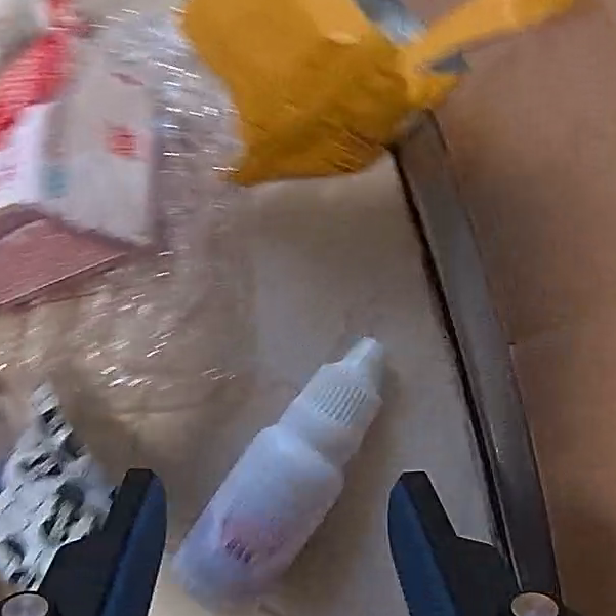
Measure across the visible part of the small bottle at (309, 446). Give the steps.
Real size: about 7.4 cm
Edge pixels: (202, 603), (381, 343)
Size in pixels = sqrt((381 - 202)^2 + (603 - 343)^2) = 316 px
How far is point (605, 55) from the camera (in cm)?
13.6
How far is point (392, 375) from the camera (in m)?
0.154
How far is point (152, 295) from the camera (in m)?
0.190
